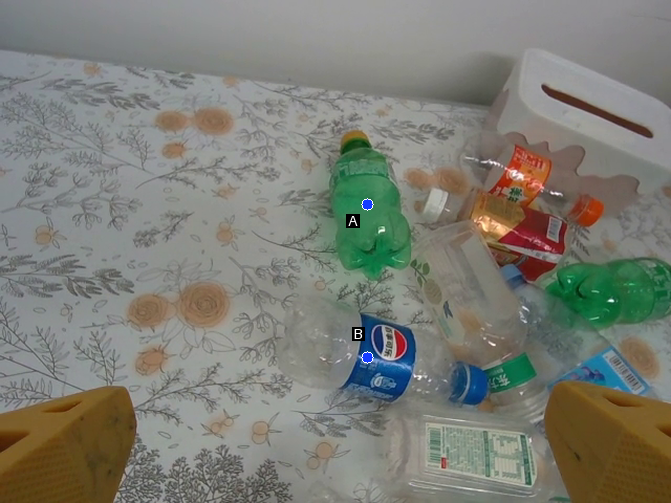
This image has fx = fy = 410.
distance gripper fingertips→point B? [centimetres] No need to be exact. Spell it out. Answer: eighteen centimetres
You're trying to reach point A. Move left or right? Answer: right
